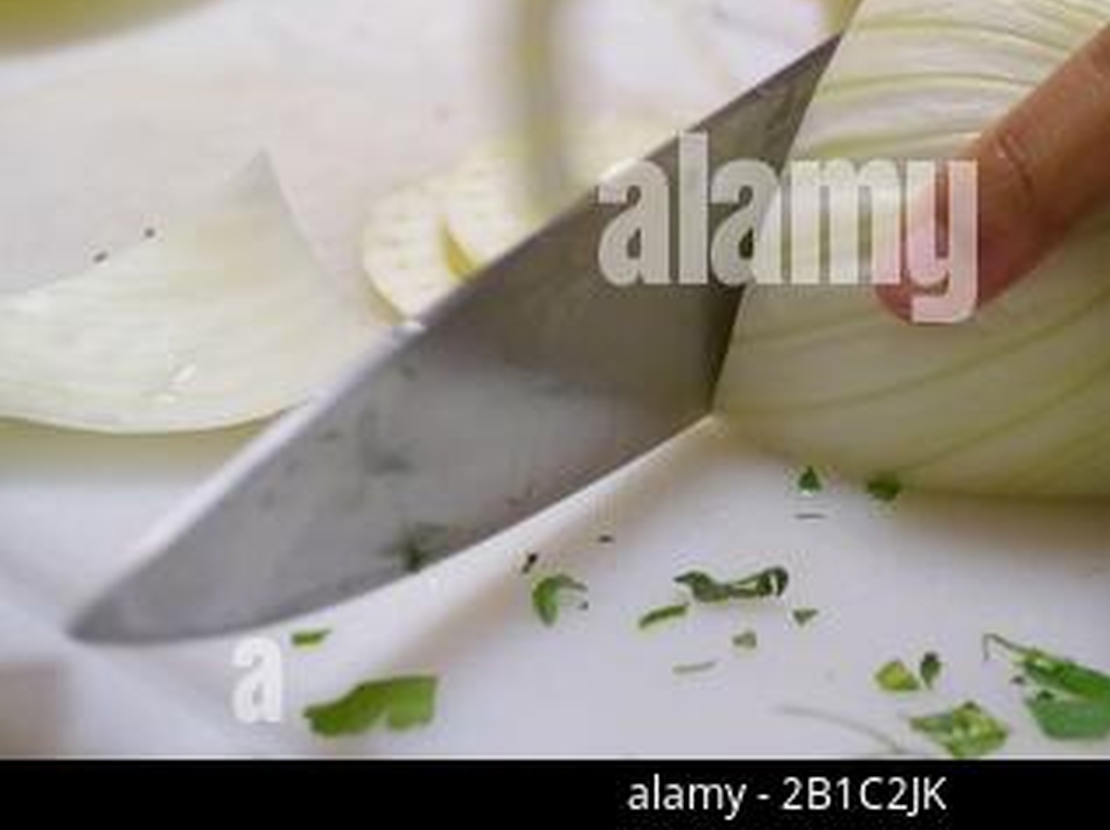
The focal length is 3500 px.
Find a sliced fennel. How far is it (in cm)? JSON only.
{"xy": [1027, 341], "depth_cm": 57.5}
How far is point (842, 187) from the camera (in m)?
0.586
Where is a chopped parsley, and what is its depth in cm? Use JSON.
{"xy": [1069, 695], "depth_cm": 54.8}
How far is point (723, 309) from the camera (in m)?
0.594
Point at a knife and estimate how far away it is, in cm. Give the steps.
Pixel: (456, 422)
Edge pixels: (85, 639), (835, 43)
Size in pixels = sqrt((835 - 85)^2 + (639 - 43)^2) = 958 px
Real size: about 15.0 cm
Distance = focal length * real size / size in pixels = 3500 * 15.0 / 958 = 54.8 cm
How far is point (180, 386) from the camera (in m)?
0.591
